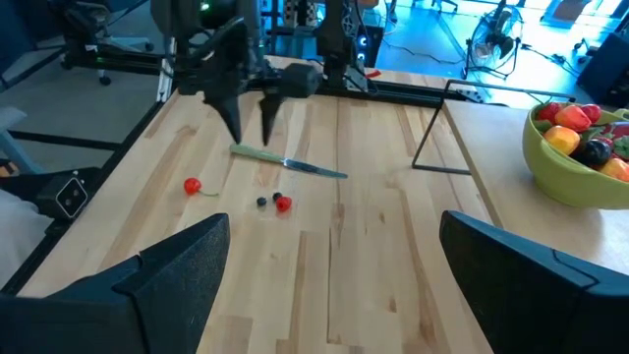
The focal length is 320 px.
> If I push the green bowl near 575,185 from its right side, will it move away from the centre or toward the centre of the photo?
Toward the centre.
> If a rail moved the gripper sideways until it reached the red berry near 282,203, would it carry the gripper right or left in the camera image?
Left.
